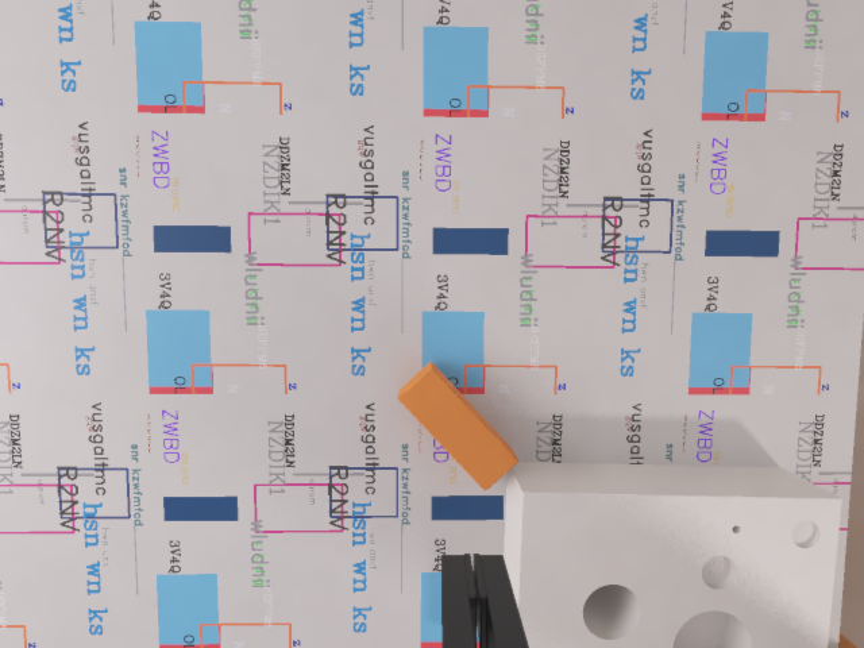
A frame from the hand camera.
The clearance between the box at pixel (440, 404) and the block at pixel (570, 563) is 6 mm.
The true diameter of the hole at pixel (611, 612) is 38 mm.
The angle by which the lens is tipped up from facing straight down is 4°.
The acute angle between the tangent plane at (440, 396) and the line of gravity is 90°.
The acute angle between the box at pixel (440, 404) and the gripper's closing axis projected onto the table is 48°.
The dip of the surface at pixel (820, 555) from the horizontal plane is 0°.
